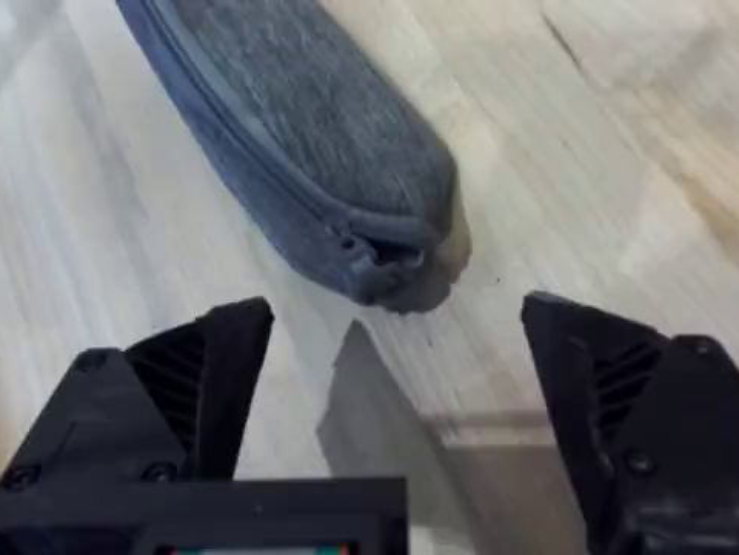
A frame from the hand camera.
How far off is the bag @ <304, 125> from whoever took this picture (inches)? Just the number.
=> 7.7
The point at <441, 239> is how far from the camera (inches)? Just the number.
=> 8.8
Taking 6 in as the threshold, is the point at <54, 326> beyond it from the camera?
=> Yes
